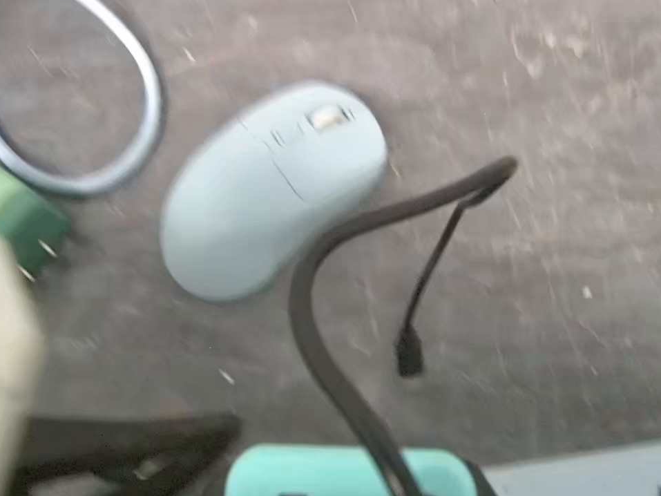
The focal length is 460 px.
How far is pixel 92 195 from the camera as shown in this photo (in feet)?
0.777

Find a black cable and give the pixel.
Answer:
[304, 309]

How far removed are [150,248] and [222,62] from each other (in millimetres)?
104

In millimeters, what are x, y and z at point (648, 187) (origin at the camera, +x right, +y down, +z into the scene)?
(139, -25, 196)

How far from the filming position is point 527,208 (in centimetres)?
20.1

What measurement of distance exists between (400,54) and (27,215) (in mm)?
192

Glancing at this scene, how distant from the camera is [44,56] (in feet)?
0.899

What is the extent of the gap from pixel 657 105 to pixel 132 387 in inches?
10.34

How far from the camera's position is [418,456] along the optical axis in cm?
7.7

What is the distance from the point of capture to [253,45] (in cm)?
25.4

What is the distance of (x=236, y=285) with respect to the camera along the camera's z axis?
7.87 inches

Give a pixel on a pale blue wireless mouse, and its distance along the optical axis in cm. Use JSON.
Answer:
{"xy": [269, 193], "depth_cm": 18.8}

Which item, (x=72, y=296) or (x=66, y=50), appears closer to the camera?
(x=72, y=296)

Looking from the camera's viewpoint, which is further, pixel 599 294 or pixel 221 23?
pixel 221 23

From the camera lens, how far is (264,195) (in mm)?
189

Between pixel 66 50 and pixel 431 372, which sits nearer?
pixel 431 372

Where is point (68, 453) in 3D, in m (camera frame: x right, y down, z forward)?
(-0.069, 0.051, 0.128)

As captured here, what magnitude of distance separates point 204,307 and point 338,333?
6.1 cm

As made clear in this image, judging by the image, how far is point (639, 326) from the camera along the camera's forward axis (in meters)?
0.179
